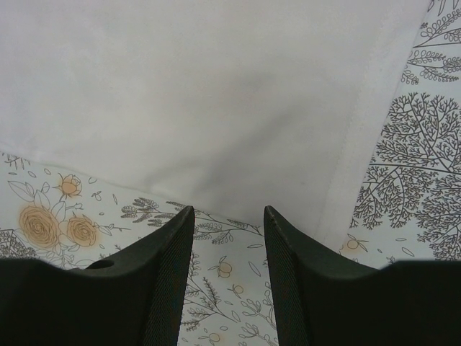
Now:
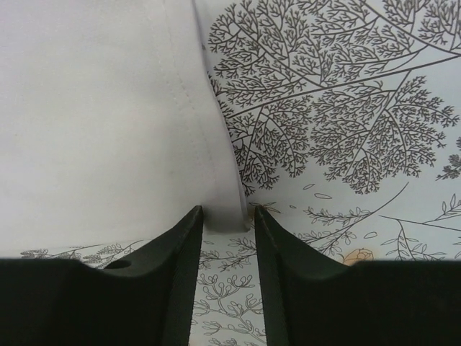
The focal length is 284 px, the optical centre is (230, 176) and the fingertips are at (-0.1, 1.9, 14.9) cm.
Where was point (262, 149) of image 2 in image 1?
[381, 197]
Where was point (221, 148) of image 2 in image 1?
[352, 183]
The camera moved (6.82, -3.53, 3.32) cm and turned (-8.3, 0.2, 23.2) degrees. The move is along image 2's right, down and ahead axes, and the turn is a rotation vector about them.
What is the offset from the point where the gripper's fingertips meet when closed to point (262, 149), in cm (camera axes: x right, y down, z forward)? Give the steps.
Same point in image 1: (381, 197)
Lens distortion: small
Corrected for the turn = (381, 197) rotated by (8.3, -0.2, -23.2) degrees = (370, 95)
Disparity in x = 370 − 262 = 108 px
Pixels from centre = 370 − 230 = 140 px
Depth = (focal length × move right − pixels from centre × move ahead) / disparity = (284 × 6.82 − 140 × 3.32) / 108 = (1936.88 − 464.8) / 108 = 1472.08 / 108 = 13.6 cm
Right of the camera = (x − centre x) × depth / focal length = (262 − 230) × 13.6 / 284 = 1.5 cm
Down from the camera = (y − centre y) × depth / focal length = (149 − 176) × 13.6 / 284 = -1.3 cm
Offset = (right, down, depth) − fingertips = (1.5, -1.3, 13.6) − (-0.1, 1.9, 14.9) = (1.6, -3.2, -1.3) cm
Would closing now pinch that exact spot? no
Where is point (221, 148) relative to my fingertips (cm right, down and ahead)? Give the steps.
Same point in image 1: (352, 183)
Lens distortion: small
Corrected for the turn = (352, 183) rotated by (8.3, -0.2, -23.2) degrees = (338, 93)
Disparity in x = 338 − 221 = 117 px
Pixels from centre = 338 − 230 = 108 px
Depth = (focal length × move right − pixels from centre × move ahead) / disparity = (284 × 6.82 − 108 × 3.32) / 117 = (1936.88 − 358.56) / 117 = 1578.32 / 117 = 13.5 cm
Right of the camera = (x − centre x) × depth / focal length = (221 − 230) × 13.5 / 284 = -0.4 cm
Down from the camera = (y − centre y) × depth / focal length = (148 − 176) × 13.5 / 284 = -1.3 cm
Offset = (right, down, depth) − fingertips = (-0.4, -1.3, 13.5) − (-0.1, 1.9, 14.9) = (-0.3, -3.2, -1.4) cm
Would closing now pinch that exact spot? no
